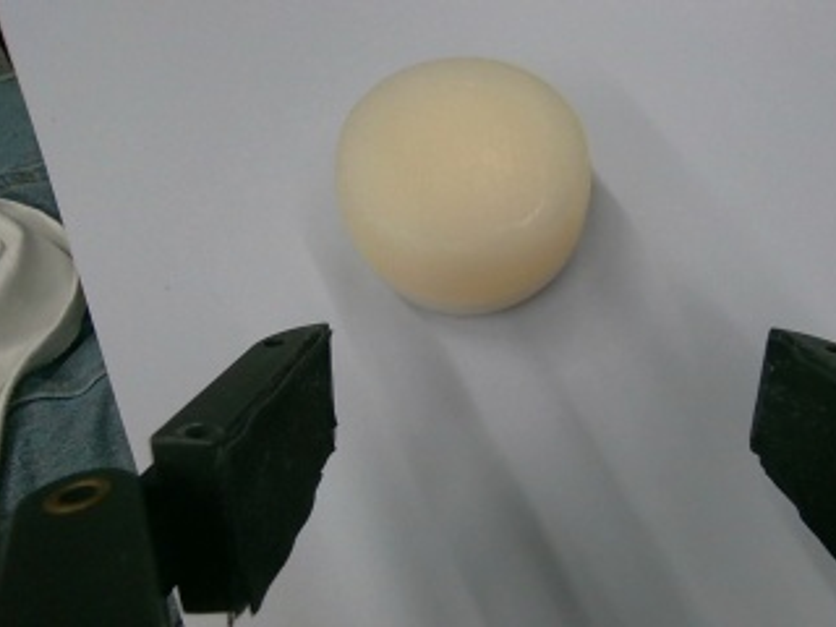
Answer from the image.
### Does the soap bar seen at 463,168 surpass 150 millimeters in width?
No

